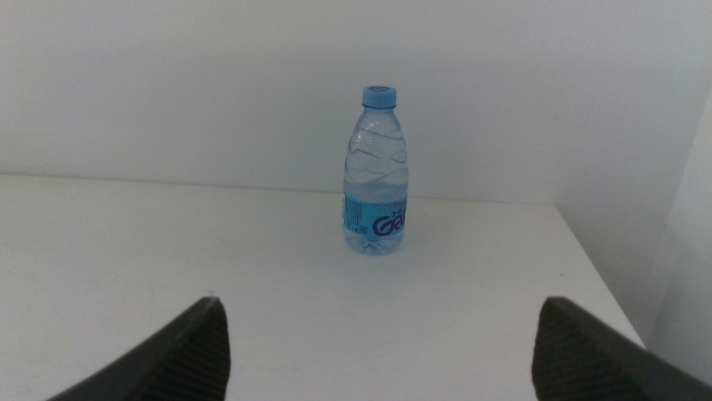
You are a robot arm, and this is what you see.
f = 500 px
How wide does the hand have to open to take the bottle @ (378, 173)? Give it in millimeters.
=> approximately 63 millimeters
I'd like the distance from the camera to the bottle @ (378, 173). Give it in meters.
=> approximately 0.482 meters
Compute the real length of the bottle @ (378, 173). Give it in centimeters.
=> approximately 16.7 centimeters
